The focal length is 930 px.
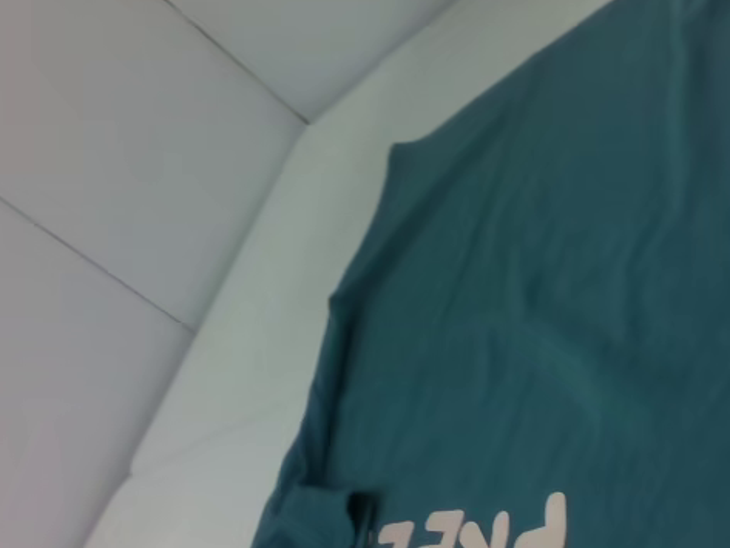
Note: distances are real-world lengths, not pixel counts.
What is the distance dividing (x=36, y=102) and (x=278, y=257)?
338 millimetres

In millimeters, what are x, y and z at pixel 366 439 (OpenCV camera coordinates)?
(1, 111, 623)

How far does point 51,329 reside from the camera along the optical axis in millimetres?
1045

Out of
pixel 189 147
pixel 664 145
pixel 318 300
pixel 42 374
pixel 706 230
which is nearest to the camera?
pixel 706 230

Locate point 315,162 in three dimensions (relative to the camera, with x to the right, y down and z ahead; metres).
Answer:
(-0.063, -0.141, 1.197)

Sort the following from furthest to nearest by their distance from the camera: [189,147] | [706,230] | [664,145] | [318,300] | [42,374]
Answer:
[189,147]
[42,374]
[318,300]
[664,145]
[706,230]

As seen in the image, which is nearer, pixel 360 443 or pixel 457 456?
pixel 457 456

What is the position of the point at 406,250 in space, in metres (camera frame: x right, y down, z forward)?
(0.035, -0.019, 0.773)

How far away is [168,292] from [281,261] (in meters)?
0.18

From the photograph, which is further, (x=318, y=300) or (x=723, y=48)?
(x=318, y=300)

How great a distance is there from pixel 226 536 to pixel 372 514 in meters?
0.20

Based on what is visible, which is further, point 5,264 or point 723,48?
point 5,264

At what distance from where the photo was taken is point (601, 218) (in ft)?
1.82

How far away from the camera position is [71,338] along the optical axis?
105.6 cm

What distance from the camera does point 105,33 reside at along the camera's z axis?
1199 millimetres

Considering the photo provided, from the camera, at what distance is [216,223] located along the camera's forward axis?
48.10 inches

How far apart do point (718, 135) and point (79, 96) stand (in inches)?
33.21

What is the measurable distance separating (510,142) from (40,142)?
0.61 m

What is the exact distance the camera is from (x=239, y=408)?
864mm

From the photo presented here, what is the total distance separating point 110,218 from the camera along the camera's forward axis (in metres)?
1.13

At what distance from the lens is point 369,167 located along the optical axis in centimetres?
100.5

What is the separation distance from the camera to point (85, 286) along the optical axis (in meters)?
1.08

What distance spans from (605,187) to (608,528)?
0.25 m
